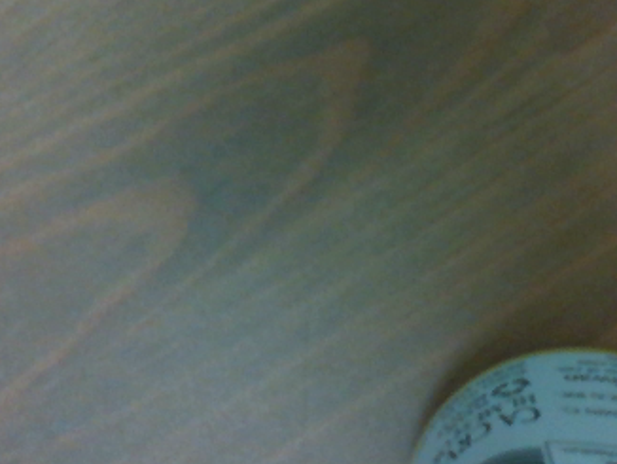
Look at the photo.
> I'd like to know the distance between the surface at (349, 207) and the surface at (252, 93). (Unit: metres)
0.026 m
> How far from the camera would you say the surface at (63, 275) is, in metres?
0.209 m
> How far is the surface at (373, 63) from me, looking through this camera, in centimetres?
19.9 cm
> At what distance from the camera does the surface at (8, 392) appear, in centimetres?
21.4 cm
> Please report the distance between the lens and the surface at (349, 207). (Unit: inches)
8.1 in
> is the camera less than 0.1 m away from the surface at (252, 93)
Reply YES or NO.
NO
